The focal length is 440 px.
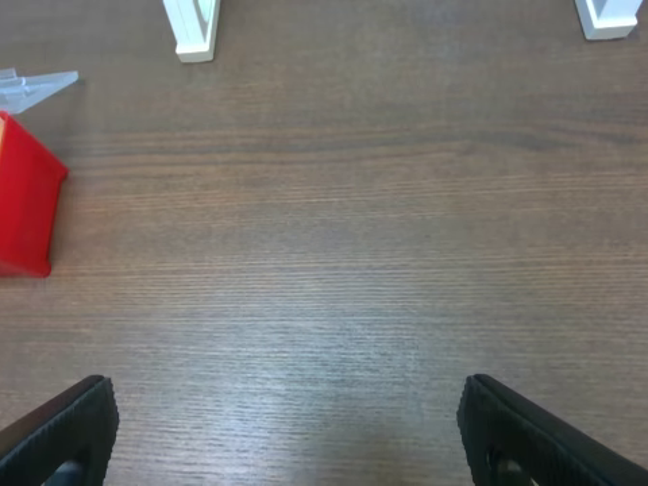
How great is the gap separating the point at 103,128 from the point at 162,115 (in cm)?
4.5

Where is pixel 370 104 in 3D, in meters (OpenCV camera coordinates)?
(0.031, -0.093, 0.300)

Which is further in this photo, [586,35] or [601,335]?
[586,35]

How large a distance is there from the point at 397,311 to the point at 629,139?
17.6 centimetres

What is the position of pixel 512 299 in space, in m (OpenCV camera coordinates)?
(0.102, 0.030, 0.249)

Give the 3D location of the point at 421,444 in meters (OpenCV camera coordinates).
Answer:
(0.048, 0.101, 0.224)

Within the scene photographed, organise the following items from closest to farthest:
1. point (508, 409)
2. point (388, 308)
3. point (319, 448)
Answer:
point (508, 409) < point (319, 448) < point (388, 308)

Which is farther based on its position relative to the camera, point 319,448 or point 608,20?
point 608,20

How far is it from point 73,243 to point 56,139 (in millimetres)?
88

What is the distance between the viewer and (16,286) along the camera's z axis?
0.265 metres

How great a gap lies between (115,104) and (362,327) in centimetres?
23.9

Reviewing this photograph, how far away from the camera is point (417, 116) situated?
0.967 ft

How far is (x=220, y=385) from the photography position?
239 millimetres

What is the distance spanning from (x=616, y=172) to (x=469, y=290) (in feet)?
0.379

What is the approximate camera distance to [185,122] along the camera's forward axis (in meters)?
0.304

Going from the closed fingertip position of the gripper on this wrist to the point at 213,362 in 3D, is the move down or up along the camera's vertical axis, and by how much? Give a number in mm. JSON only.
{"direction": "down", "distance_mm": 36}

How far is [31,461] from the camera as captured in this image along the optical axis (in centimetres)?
6.3

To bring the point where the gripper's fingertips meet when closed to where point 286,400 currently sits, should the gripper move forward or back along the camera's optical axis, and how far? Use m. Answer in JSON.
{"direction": "forward", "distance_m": 0.135}

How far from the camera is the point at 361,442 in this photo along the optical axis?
226 mm

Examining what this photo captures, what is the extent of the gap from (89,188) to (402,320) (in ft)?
0.728

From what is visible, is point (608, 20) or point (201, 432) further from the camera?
point (608, 20)

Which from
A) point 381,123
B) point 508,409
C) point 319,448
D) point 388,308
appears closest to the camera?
point 508,409

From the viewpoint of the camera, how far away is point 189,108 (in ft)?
1.011

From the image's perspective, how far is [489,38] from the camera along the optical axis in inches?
12.37

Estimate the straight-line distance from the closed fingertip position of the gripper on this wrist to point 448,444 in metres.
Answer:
0.159

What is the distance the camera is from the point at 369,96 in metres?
0.303

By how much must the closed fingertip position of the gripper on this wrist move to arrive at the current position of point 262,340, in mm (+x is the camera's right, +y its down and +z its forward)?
(-27, 24, 148)
